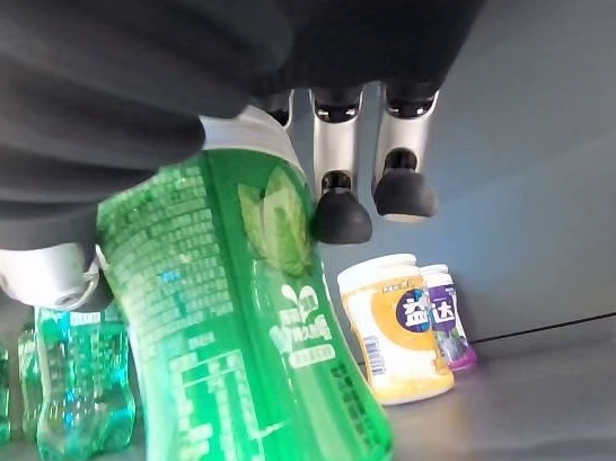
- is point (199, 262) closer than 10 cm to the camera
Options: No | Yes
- Yes
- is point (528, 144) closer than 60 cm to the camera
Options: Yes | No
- Yes
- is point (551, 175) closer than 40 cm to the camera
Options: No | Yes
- Yes
